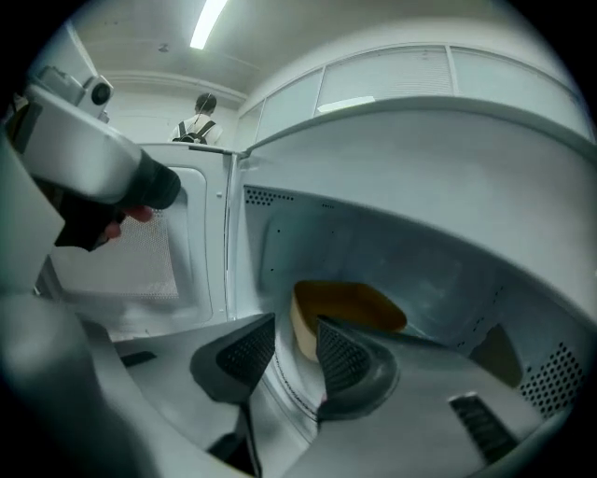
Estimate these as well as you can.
The spot at (336, 232) vs the spot at (200, 302): how much deeper into the scene is the first in inches?
Answer: 5 inches
Estimate the camera's range to the spot at (419, 305). Measure in inches.
Answer: 8 inches
Of the spot at (259, 189) and the spot at (318, 183), which one is farther from the camera?
Answer: the spot at (259, 189)
